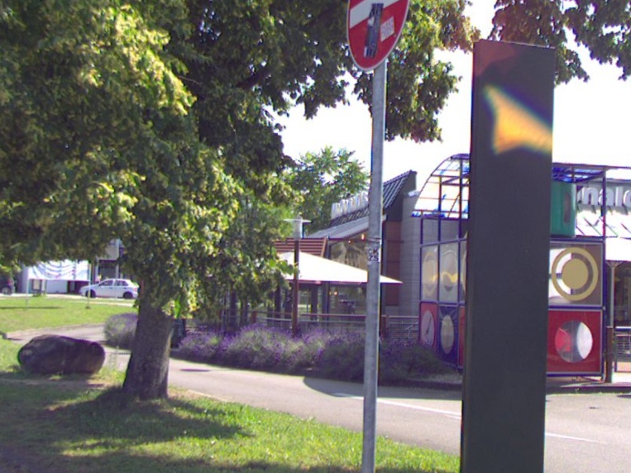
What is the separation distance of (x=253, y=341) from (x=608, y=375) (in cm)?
707

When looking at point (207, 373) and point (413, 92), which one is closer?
point (413, 92)

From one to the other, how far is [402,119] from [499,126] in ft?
14.1

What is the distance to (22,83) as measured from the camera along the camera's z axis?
14.5 ft

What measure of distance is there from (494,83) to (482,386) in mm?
10018

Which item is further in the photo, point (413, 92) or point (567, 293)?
point (567, 293)

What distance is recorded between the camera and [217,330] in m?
19.7

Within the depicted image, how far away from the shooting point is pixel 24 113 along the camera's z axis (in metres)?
4.36

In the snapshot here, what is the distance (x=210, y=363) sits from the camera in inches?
721

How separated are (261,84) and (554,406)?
21.9 feet

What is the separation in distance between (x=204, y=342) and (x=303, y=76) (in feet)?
35.7

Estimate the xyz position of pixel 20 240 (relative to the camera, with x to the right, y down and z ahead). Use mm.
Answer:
(-1484, 17, 4163)

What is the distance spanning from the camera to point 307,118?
961 centimetres

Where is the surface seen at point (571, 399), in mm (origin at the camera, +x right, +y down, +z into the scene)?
(4123, 2525, 13068)

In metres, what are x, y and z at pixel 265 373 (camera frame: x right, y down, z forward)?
(-0.97, 2.60, 16.09)

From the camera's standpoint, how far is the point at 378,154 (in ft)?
12.1

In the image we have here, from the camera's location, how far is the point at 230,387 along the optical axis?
13.1 m

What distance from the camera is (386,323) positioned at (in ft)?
12.0

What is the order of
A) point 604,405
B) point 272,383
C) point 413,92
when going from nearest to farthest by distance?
point 413,92, point 604,405, point 272,383

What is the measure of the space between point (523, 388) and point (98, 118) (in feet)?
36.2

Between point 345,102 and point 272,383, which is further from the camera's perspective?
point 272,383

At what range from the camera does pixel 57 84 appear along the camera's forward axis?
4.45 metres

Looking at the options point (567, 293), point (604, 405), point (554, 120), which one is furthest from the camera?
point (567, 293)
